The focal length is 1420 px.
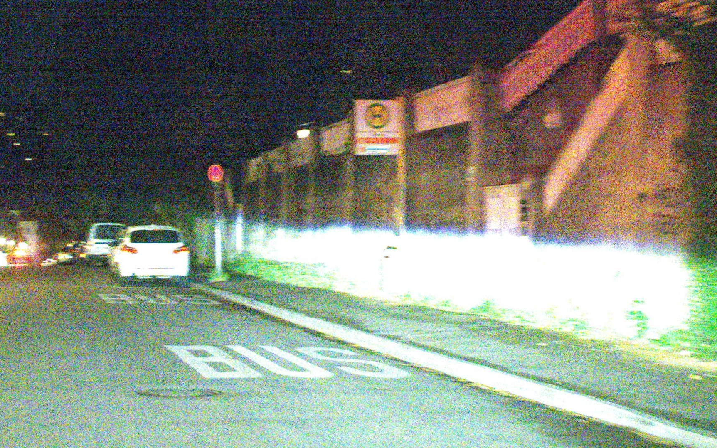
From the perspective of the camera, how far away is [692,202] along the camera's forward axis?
48.2 feet

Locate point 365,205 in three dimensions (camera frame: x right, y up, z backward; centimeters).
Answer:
(14, 35, -2794)

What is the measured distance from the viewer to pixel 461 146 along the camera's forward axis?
72.2 ft

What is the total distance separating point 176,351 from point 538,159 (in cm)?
675

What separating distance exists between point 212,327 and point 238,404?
28.5ft

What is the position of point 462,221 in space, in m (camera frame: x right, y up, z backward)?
(1.60, 0.03, -21.89)

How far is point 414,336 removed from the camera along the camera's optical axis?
57.2 ft

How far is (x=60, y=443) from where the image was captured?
9.76m

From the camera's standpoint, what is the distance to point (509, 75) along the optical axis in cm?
2066

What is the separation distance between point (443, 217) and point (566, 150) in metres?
2.75

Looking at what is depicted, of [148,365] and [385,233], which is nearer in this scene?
[148,365]

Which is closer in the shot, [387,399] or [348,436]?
[348,436]

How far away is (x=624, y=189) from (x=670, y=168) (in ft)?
3.61

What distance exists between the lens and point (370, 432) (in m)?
10.1

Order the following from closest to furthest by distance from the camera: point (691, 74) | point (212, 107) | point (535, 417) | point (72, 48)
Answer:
point (535, 417)
point (691, 74)
point (212, 107)
point (72, 48)

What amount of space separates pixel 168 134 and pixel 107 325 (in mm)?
34646

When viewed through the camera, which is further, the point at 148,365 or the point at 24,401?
the point at 148,365

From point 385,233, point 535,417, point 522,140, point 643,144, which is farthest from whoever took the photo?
point 385,233

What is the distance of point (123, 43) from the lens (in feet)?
196

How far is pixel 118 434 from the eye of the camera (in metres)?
10.1

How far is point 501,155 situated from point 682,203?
5866 millimetres

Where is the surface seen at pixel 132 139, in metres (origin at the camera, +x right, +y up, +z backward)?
(-10.87, 4.01, -68.49)

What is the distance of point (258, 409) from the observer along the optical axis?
452 inches
